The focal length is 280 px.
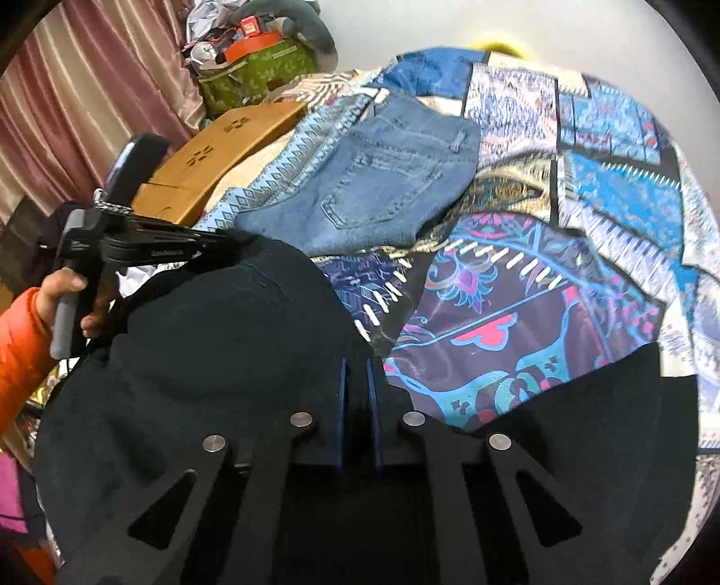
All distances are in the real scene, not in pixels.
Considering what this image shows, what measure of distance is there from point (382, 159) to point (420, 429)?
0.34 meters

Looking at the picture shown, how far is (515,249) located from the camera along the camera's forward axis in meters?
0.15

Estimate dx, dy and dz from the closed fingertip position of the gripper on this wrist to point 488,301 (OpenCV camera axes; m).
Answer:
(0.077, -0.035, 0.015)

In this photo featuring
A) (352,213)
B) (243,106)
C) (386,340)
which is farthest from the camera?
(243,106)

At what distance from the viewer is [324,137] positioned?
39.4 centimetres

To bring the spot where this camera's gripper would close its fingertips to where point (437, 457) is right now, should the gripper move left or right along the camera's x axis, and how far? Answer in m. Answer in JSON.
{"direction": "right", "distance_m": 0.021}

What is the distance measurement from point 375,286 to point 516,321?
0.09 metres

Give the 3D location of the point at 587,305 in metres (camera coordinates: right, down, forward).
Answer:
(0.147, 0.004, 0.126)

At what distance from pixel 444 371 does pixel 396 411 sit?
59mm

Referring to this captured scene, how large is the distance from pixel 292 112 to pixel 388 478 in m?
0.69

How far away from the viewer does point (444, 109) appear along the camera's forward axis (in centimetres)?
36.1

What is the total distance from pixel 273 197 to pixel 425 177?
20.3 cm

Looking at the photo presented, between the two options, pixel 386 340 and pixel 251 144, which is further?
pixel 251 144

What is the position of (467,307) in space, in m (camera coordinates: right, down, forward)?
(0.065, 0.005, 0.147)

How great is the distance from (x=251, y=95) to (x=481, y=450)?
157.7cm

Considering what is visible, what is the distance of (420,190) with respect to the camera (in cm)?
27.8

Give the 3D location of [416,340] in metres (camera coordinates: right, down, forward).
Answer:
(0.034, 0.022, 0.143)

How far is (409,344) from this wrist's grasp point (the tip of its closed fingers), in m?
0.03

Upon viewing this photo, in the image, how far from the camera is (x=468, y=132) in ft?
1.04

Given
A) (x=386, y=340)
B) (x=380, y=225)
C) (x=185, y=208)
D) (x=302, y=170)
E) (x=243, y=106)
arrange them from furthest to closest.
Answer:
(x=243, y=106) > (x=185, y=208) > (x=302, y=170) > (x=380, y=225) > (x=386, y=340)

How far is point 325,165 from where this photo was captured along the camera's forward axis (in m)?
0.35

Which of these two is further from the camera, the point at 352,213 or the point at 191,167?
the point at 191,167

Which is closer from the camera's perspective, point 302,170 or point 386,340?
point 386,340

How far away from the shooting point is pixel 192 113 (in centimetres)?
116.1

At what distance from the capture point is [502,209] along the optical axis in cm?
17.3

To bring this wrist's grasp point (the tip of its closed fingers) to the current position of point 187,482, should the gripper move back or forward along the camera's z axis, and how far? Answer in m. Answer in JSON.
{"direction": "back", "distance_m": 0.079}

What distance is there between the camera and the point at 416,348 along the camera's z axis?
14.0 centimetres
